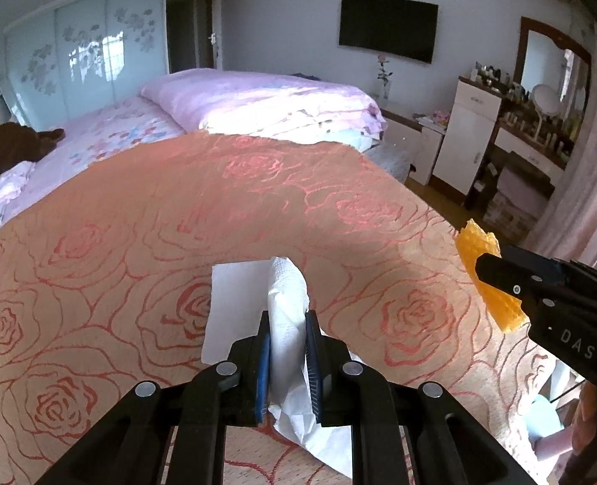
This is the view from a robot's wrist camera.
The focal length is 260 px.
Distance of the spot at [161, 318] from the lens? 0.155 m
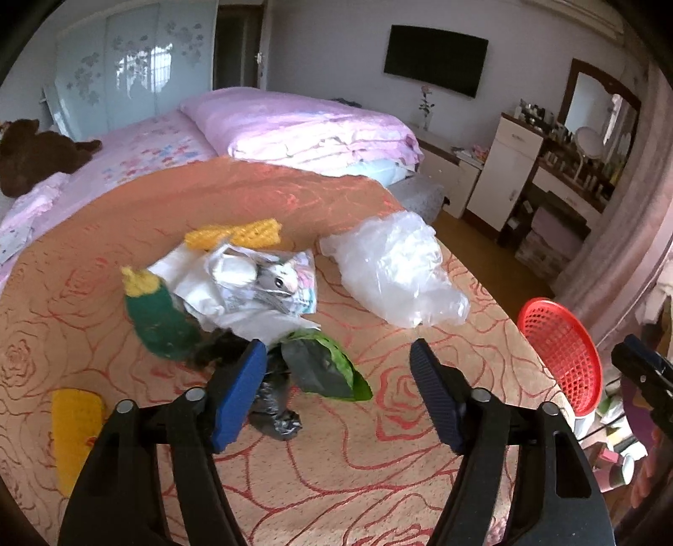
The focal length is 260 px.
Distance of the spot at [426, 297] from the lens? 0.160 m
